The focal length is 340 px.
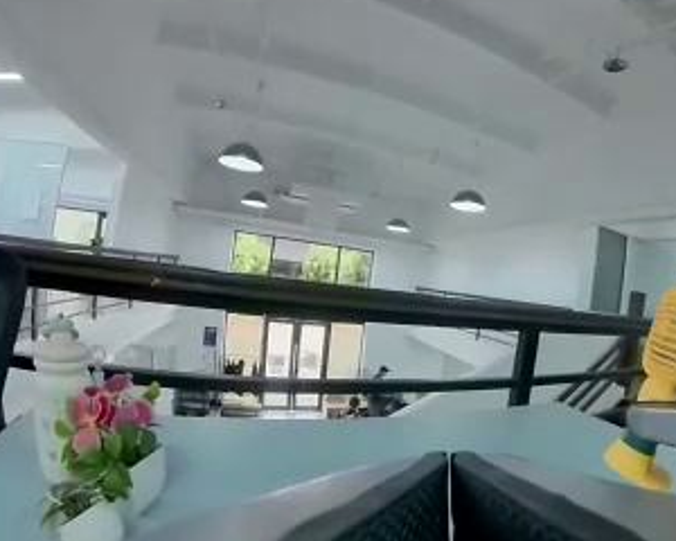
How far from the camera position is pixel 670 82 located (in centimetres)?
225.7

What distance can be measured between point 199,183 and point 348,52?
386.1 centimetres

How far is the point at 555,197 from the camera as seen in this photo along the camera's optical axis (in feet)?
14.273

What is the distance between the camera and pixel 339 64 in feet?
12.965

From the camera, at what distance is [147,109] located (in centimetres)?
474.1

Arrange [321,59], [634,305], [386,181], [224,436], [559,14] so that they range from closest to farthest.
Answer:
[224,436] < [559,14] < [634,305] < [321,59] < [386,181]

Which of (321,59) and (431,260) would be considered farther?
(431,260)

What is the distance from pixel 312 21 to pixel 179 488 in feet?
13.431

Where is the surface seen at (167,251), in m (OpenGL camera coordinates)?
(-3.153, 0.360, -6.369)

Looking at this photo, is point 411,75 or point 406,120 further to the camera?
point 406,120

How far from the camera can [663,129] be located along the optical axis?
2719mm

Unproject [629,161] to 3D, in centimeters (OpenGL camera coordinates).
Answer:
(359.0, 149.4, -318.7)

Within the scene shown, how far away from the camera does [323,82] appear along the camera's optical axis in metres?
4.186

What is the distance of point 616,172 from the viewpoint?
11.109 ft

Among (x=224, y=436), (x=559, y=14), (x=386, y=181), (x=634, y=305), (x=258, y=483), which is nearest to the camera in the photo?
(x=258, y=483)

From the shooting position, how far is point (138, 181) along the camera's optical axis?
5183 millimetres

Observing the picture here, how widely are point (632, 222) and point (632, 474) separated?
4.753m

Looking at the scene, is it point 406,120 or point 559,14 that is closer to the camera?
point 559,14

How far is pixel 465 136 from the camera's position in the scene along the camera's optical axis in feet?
15.755

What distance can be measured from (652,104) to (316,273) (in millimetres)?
6014

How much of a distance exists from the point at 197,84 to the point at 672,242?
7438 mm

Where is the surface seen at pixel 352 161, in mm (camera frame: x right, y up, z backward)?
(210, 1944, -6019)

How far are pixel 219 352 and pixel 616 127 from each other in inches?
313.64
